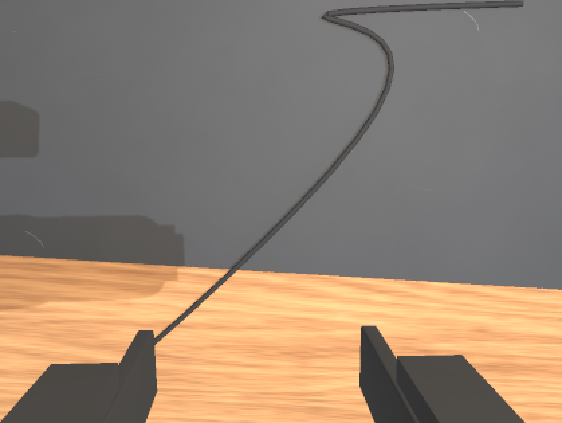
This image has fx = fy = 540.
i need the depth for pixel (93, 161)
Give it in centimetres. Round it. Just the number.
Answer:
32
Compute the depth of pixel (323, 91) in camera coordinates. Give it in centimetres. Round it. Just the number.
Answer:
33
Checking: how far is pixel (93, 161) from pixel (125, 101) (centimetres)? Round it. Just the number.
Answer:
4
